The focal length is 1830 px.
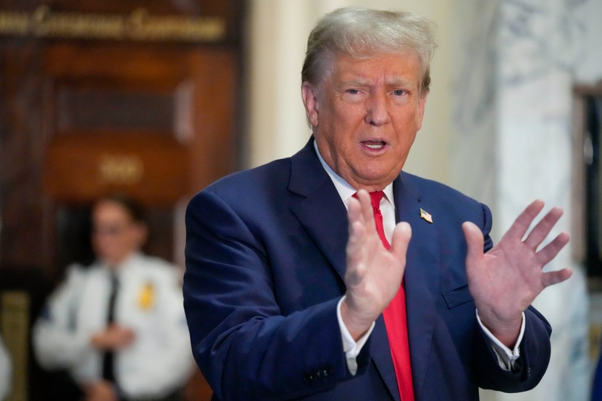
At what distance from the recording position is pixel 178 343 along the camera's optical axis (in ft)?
29.8

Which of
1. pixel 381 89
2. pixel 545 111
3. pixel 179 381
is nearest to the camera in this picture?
pixel 381 89

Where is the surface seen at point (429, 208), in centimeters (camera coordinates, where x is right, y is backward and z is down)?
(29, -413, 2)

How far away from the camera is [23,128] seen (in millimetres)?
9961

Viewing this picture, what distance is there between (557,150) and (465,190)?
644mm

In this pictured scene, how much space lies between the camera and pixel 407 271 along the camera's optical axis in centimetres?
380

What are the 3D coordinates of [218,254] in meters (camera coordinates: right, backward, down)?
(-0.16, -3.63, 0.11)

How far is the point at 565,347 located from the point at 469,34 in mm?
1372

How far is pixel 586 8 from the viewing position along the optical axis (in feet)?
23.0

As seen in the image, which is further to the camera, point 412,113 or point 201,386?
point 201,386

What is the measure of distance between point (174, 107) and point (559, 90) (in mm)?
3788

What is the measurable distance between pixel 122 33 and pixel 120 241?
3.98 feet

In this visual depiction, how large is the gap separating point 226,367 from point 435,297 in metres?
0.64

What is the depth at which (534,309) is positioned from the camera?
415cm

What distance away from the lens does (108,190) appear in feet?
33.3

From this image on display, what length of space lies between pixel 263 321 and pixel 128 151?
689cm

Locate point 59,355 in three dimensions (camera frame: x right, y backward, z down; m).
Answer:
(-1.19, -9.02, 0.76)

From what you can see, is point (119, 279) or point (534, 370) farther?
point (119, 279)

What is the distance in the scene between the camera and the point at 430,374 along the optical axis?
146 inches

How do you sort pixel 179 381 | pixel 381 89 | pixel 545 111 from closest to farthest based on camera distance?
pixel 381 89 < pixel 545 111 < pixel 179 381

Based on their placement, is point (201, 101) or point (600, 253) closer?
point (600, 253)

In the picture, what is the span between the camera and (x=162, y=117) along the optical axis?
1021cm

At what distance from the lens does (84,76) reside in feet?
33.0
